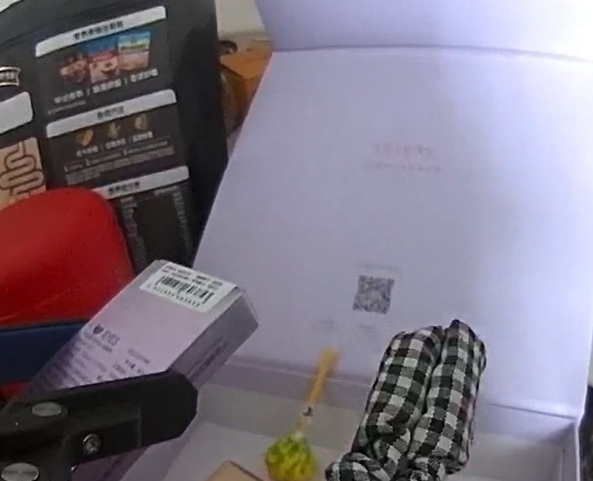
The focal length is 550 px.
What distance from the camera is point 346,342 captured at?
267 millimetres

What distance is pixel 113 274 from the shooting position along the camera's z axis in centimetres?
26.6

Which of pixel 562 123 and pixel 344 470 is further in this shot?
pixel 562 123

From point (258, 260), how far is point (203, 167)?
0.078 metres

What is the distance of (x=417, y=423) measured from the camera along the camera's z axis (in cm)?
11.1

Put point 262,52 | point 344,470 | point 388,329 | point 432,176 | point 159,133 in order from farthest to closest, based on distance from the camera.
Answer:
point 262,52 > point 159,133 > point 432,176 > point 388,329 > point 344,470

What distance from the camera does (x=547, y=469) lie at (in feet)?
0.766

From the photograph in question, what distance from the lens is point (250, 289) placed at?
29.8cm

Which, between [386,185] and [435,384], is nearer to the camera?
[435,384]

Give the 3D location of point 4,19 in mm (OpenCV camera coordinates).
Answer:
(-191, -153, 301)

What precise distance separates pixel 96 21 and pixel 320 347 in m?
0.240

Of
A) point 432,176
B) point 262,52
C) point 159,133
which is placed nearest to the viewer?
point 432,176

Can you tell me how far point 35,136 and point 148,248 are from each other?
0.107 m

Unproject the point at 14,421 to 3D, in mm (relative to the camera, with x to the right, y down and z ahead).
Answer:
(-59, 33, 98)

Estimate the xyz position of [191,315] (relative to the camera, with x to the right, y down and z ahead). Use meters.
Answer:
(-0.031, 0.021, 0.159)

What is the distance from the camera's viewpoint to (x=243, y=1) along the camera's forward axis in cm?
54.0

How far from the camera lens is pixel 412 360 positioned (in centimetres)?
12.5

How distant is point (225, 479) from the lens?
0.744 ft

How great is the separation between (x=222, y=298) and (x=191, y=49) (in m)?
0.206

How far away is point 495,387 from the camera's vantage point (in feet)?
0.766

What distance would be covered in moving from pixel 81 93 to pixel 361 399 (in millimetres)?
247

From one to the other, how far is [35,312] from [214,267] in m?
0.110

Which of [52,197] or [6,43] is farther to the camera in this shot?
[6,43]
